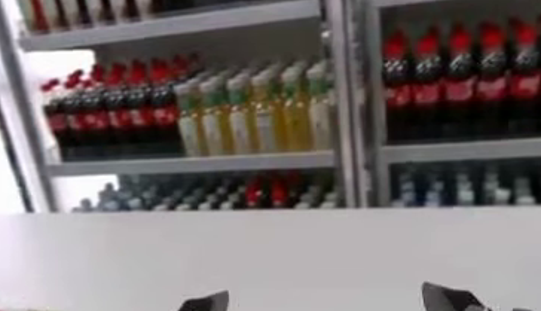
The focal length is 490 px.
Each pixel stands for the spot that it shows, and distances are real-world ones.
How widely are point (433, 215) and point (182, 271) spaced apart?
0.322 metres

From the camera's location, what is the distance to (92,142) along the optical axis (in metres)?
1.457

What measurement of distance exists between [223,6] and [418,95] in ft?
1.723

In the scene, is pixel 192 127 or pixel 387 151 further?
pixel 192 127

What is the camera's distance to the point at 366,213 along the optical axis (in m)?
0.651

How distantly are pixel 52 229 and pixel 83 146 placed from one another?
29.16 inches

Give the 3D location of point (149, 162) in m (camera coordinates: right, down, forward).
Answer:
(-0.326, 0.022, 1.365)

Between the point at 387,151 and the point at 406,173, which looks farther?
the point at 406,173

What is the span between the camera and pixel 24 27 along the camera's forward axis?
1475mm

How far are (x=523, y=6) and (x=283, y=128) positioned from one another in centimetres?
71.6

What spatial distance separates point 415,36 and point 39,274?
1.100m

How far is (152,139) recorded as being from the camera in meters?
1.391

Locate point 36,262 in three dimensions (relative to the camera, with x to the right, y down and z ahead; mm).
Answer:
(-310, 143, 669)

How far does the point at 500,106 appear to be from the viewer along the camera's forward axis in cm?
106.5

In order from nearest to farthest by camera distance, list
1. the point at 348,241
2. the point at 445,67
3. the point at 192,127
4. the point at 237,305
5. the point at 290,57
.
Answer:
1. the point at 237,305
2. the point at 348,241
3. the point at 445,67
4. the point at 192,127
5. the point at 290,57

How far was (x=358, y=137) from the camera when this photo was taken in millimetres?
1075

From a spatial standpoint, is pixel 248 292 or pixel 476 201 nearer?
pixel 248 292

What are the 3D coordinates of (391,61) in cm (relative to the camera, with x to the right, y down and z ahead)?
(28.1, -21.5, 111.7)

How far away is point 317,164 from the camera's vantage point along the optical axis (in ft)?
3.970

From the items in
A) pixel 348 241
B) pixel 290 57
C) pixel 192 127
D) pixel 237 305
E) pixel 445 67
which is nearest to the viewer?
pixel 237 305

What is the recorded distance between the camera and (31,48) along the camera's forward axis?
1441mm

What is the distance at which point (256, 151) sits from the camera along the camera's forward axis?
4.244 feet

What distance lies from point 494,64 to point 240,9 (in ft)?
1.968
